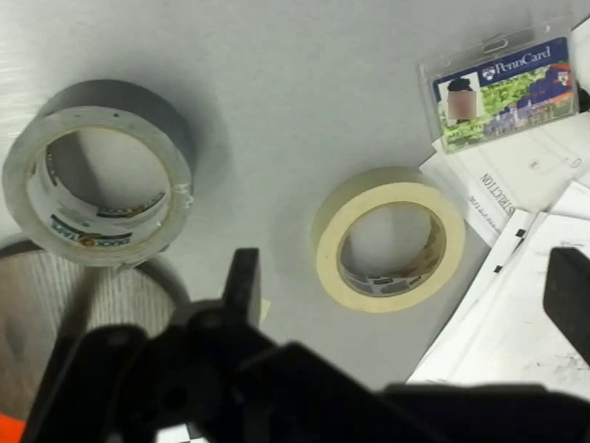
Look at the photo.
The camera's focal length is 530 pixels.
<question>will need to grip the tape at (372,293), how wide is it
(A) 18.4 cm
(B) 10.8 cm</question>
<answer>B</answer>
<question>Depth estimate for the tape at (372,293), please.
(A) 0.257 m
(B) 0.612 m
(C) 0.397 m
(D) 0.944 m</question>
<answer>C</answer>
